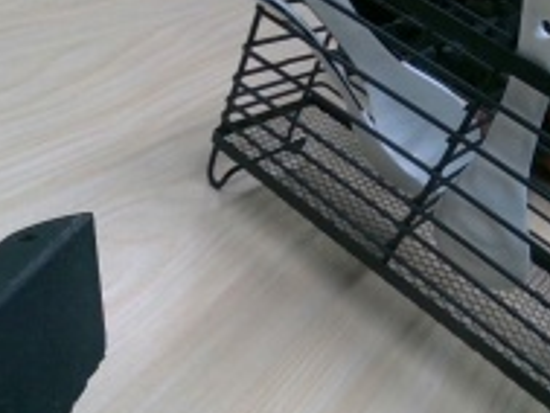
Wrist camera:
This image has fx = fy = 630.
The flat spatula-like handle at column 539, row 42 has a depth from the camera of 18.1 cm.
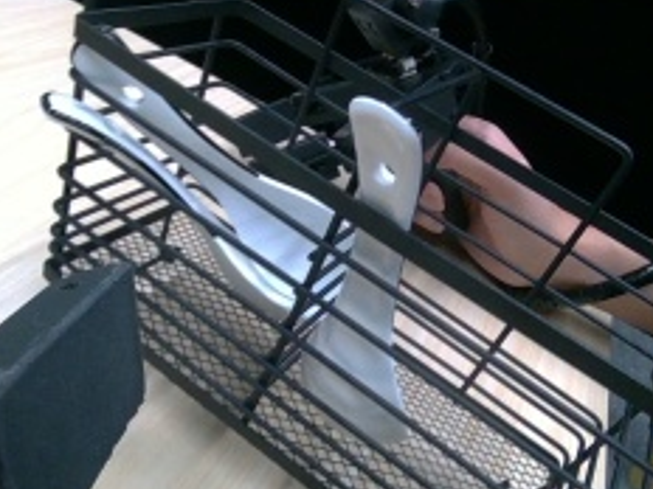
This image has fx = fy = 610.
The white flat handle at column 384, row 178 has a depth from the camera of 14.1 cm.
